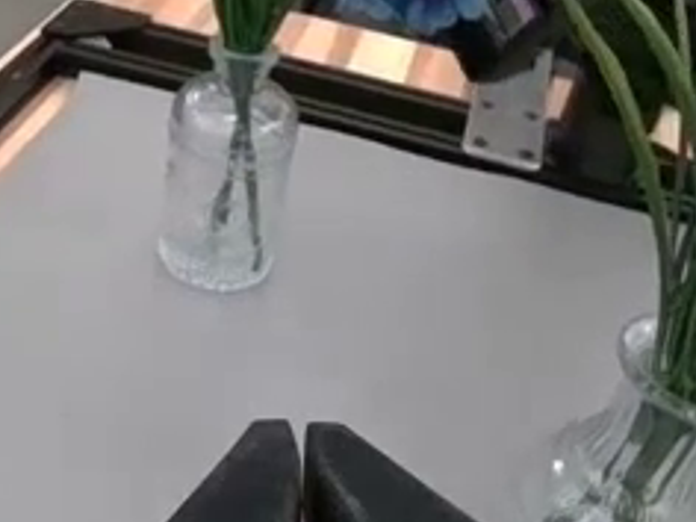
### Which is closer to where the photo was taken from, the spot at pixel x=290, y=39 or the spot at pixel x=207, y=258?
the spot at pixel x=207, y=258

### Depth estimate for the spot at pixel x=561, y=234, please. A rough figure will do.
60 cm

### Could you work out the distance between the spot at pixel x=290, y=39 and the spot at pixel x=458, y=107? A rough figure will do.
15 cm

